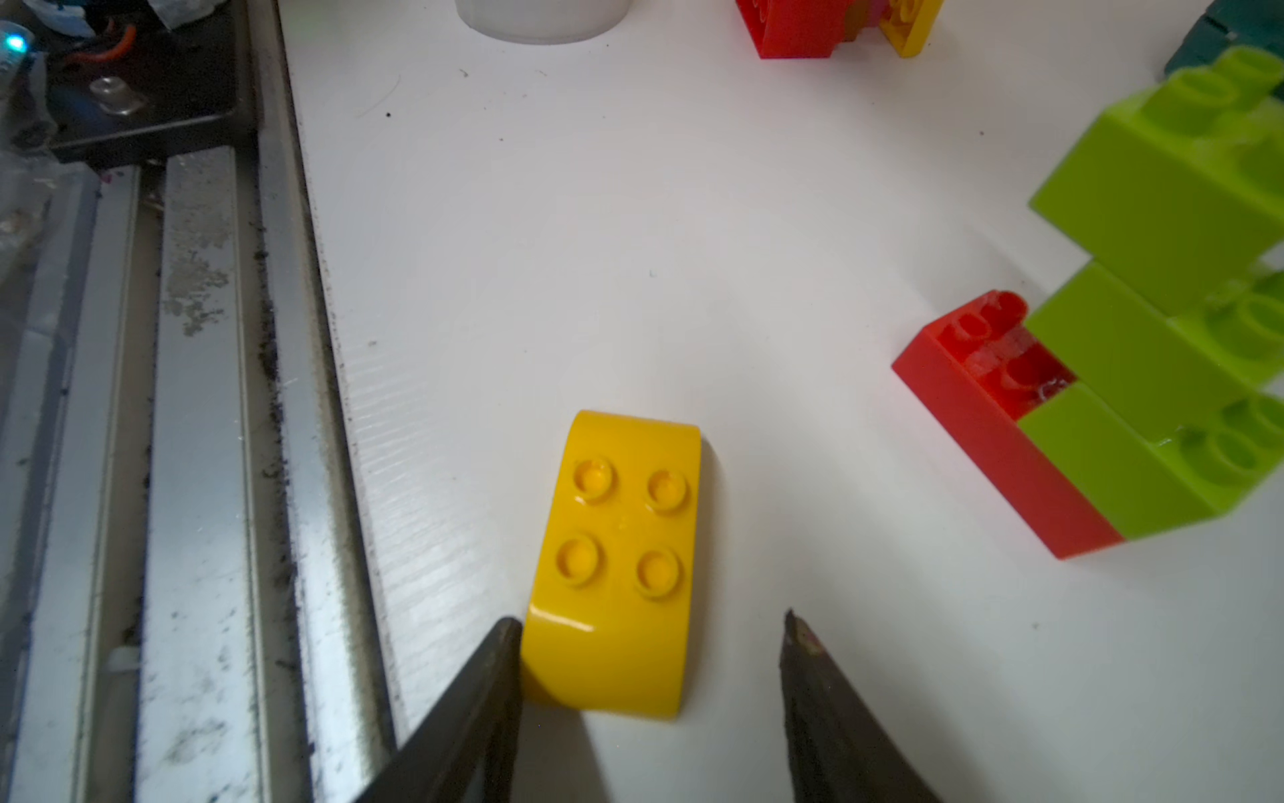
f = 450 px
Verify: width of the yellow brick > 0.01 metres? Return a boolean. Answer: True
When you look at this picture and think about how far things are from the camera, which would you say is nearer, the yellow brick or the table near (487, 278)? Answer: yellow brick
